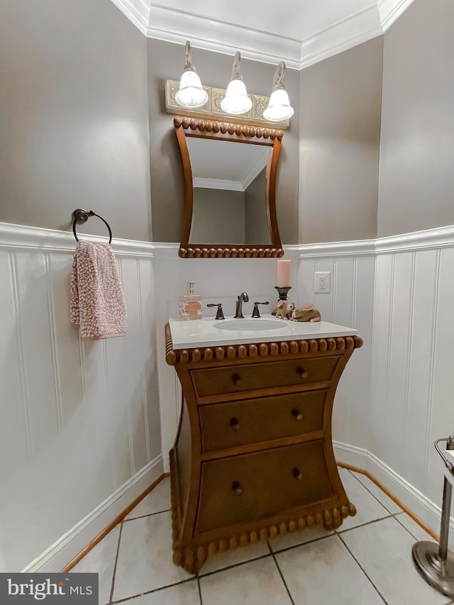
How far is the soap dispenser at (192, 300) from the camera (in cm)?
135.8
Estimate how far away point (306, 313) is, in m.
1.216
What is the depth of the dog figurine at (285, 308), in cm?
132.7
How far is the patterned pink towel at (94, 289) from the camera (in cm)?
93.1
